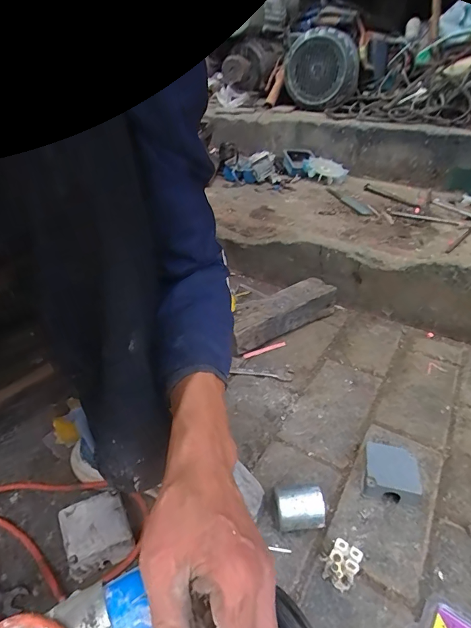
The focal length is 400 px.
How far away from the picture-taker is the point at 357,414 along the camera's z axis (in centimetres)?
69.1

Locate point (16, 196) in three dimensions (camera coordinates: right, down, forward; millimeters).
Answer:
(-131, -70, 237)

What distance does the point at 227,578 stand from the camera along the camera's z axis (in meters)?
0.226

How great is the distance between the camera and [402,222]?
3.490ft

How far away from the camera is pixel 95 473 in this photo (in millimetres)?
540

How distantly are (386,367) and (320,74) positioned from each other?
126.9cm

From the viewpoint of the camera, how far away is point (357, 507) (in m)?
0.542

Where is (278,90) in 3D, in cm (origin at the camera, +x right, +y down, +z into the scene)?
(18.1, -95.4, 169.2)

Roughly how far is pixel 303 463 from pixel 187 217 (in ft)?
1.400

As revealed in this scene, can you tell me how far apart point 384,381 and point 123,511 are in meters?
0.528

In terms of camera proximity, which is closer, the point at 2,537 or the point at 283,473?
the point at 2,537

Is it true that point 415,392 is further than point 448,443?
Yes

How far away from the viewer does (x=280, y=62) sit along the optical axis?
1714 millimetres

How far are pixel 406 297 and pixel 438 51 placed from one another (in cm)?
171.7

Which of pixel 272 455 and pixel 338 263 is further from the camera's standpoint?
pixel 338 263

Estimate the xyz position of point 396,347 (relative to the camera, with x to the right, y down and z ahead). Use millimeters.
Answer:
(352, 73, 871)

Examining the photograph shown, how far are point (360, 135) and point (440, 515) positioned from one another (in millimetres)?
1295

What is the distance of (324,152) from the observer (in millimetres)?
1468

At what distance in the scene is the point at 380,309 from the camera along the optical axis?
99.2 cm

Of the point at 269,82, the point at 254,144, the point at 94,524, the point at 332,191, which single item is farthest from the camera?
the point at 269,82

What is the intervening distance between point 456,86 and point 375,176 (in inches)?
18.03

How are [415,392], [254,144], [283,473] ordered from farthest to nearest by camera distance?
[254,144]
[415,392]
[283,473]

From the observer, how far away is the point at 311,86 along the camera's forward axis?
1556 mm
